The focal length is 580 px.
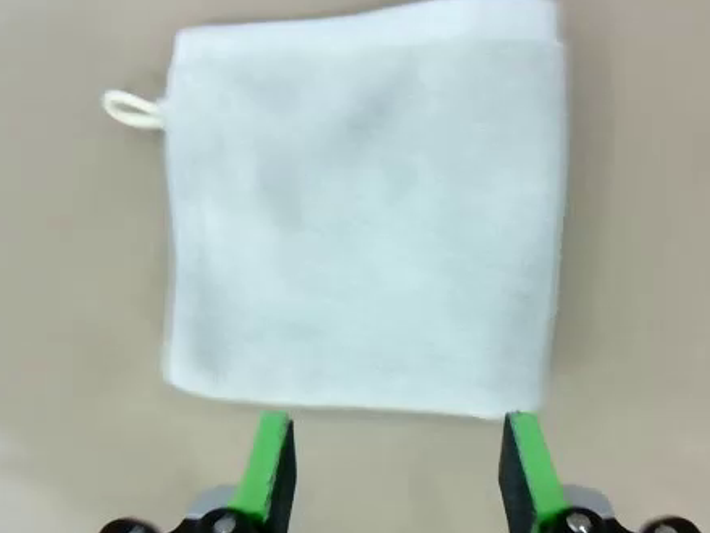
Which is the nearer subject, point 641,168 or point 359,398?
point 641,168

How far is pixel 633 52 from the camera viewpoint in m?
0.237

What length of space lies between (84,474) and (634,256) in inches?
14.38

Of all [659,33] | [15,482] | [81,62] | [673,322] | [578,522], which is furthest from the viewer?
[15,482]

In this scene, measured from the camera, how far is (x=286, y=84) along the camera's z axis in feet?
0.878

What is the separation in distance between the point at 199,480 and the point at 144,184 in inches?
7.06

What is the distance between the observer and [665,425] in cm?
27.6

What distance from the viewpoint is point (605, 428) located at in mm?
283

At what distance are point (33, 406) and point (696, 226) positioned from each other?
41.3 cm

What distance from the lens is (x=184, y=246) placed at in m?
0.292

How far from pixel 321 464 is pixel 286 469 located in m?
0.199

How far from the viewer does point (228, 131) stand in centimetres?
27.8

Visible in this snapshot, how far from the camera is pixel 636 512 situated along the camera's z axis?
0.291 meters

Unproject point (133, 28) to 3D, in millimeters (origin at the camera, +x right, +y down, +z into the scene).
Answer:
(-117, -124, 275)

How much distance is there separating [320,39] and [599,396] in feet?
0.736

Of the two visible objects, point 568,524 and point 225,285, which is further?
point 225,285

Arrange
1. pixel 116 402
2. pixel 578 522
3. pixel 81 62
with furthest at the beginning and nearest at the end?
pixel 116 402
pixel 81 62
pixel 578 522

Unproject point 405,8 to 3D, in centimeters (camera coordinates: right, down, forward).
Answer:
(2.2, -11.7, 24.9)

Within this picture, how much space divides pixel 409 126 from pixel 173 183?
120mm

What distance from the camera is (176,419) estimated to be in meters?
0.328

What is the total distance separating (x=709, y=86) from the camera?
9.18 inches

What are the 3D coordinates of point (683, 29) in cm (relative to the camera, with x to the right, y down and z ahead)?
(15.2, -11.2, 22.9)

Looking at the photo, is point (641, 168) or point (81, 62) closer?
point (641, 168)
